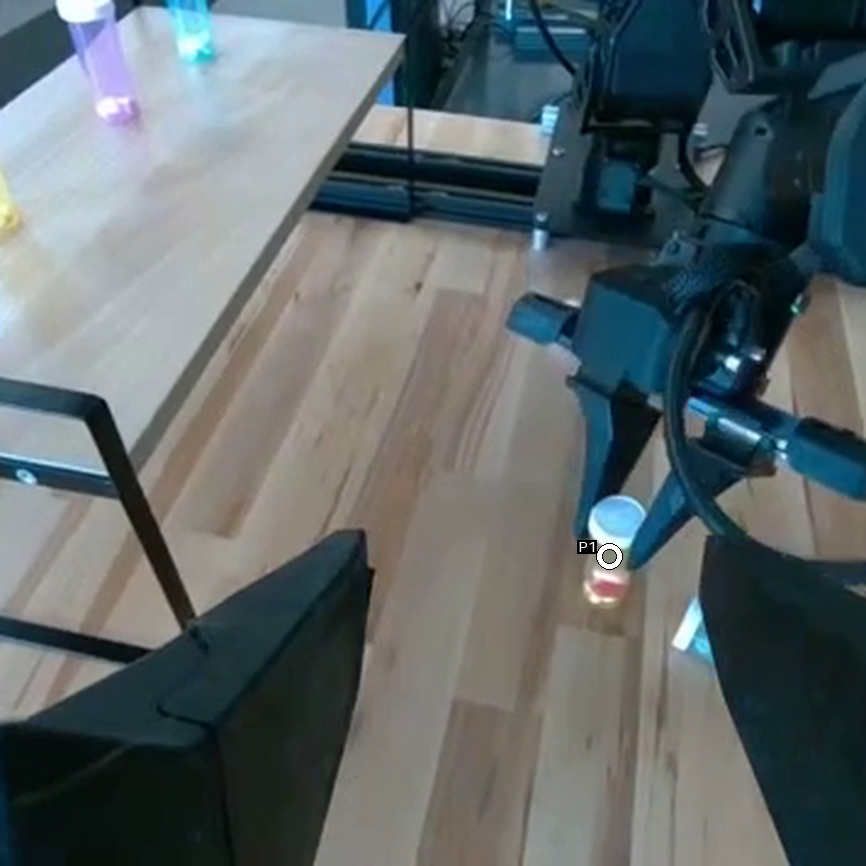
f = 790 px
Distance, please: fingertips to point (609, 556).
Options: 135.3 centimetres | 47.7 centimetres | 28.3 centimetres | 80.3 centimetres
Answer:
28.3 centimetres
